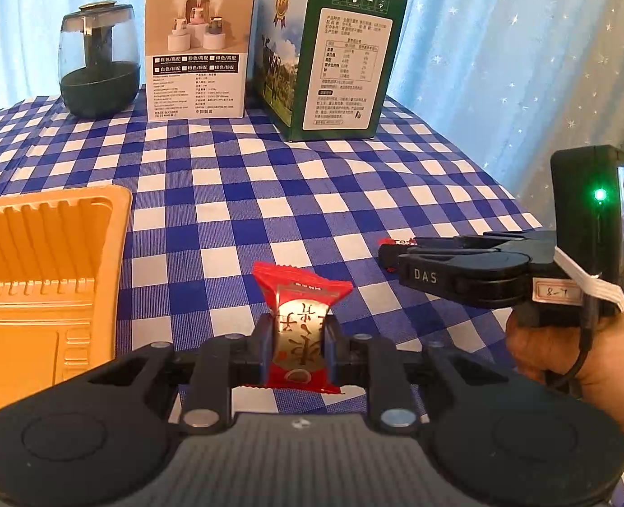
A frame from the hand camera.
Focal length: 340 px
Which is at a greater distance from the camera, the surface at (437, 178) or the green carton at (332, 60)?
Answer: surface at (437, 178)
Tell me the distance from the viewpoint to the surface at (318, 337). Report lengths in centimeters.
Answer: 14.1
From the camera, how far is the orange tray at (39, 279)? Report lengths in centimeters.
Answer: 19.6
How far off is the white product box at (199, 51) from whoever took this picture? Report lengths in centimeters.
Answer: 34.4
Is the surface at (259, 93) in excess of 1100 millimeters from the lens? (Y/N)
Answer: N
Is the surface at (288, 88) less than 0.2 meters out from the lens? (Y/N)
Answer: N
